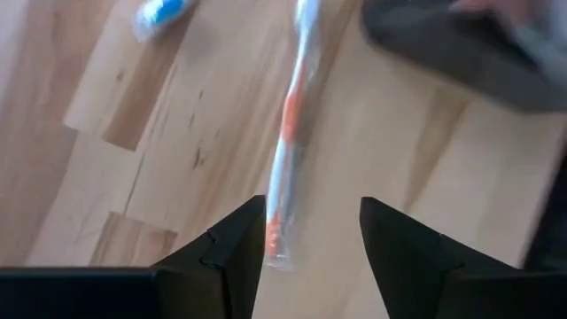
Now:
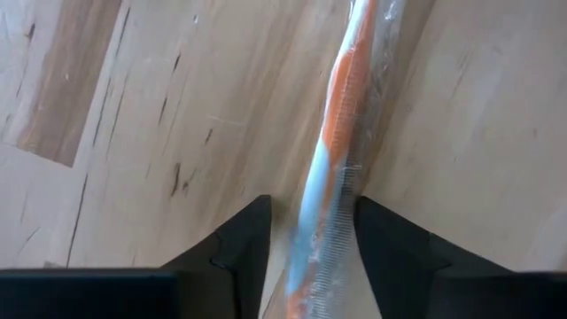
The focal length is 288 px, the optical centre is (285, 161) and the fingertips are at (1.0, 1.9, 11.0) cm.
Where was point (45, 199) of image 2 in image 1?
[116, 171]
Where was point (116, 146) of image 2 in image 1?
[163, 139]
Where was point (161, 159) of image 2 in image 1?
[189, 147]
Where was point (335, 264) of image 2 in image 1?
[290, 205]
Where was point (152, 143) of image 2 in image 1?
[184, 139]
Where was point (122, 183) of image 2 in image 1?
[164, 161]
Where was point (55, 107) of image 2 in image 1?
[128, 118]
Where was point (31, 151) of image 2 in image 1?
[110, 142]
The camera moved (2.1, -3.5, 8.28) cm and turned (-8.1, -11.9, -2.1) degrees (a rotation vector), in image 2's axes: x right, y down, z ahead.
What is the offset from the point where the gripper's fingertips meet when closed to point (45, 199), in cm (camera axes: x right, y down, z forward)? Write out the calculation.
Match in image 1: (116, 171)
Lens distortion: small
With the camera's turn undone = (116, 171) rotated by (8.1, 11.9, 2.1) degrees = (188, 126)
Parallax in x = 188 − 45 = 143 px
Pixels from centre = 188 − 285 = -97 px
Depth = (focal length × move right − pixels from centre × move ahead) ÷ parallax = (288 × 2.1 − (-97) × 8.28) ÷ 143 = (604.8 − (-803.16)) ÷ 143 = 1407.96 ÷ 143 = 9.8 cm
Right of the camera = (x − centre x) × depth ÷ focal length = (45 − 285) × 9.8 ÷ 288 = -8.2 cm
Down from the camera = (y − centre y) × depth ÷ focal length = (199 − 161) × 9.8 ÷ 288 = 1.3 cm
Offset = (right, down, depth) − fingertips = (-8.2, 1.3, 9.8) − (1.0, 1.9, 11.0) = (-9.2, -0.6, -1.2) cm
Between the fingers? no
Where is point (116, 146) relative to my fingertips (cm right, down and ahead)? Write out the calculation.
Match in image 1: (163, 139)
Lens distortion: small
With the camera's turn undone = (163, 139) rotated by (8.1, 11.9, 2.1) degrees = (229, 97)
Parallax in x = 229 − 116 = 113 px
Pixels from centre = 229 − 285 = -56 px
Depth = (focal length × move right − pixels from centre × move ahead) ÷ parallax = (288 × 2.1 − (-56) × 8.28) ÷ 113 = (604.8 − (-463.68)) ÷ 113 = 1068.48 ÷ 113 = 9.5 cm
Right of the camera = (x − centre x) × depth ÷ focal length = (116 − 285) × 9.5 ÷ 288 = -5.6 cm
Down from the camera = (y − centre y) × depth ÷ focal length = (146 − 161) × 9.5 ÷ 288 = -0.5 cm
Offset = (right, down, depth) − fingertips = (-5.6, -0.5, 9.5) − (1.0, 1.9, 11.0) = (-6.6, -2.4, -1.5) cm
Between the fingers? no
